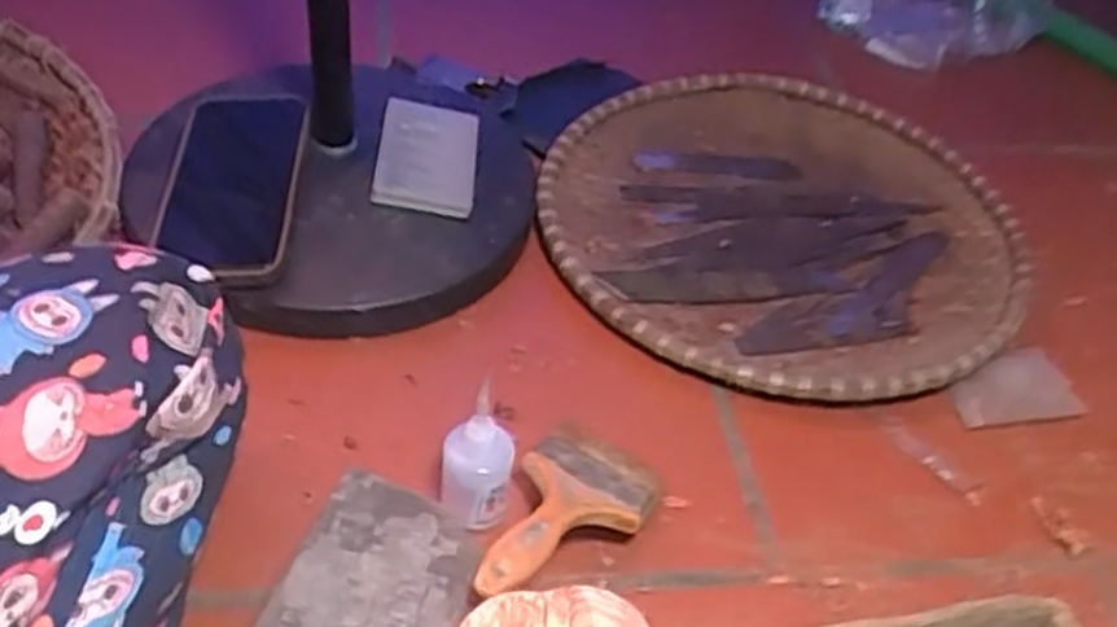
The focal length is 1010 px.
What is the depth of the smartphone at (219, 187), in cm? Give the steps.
Opposite edges: (269, 94), (220, 279)
Physical span parallel to the image plane: about 12.0 cm
Span in the image = sqrt((269 - 220)^2 + (279 - 94)^2) = 191 px
Distance from the camera = focal length * physical span / span in the image = 1010 * 12.0 / 191 = 63.5 cm
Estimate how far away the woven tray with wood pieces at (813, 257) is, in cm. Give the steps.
Opposite edges: (545, 159), (1026, 319)
Physical span parallel to the image plane: about 36.4 cm
Span in the image = sqrt((1026 - 545)^2 + (319 - 159)^2) = 507 px
Distance from the camera = focal length * physical span / span in the image = 1010 * 36.4 / 507 = 72.5 cm
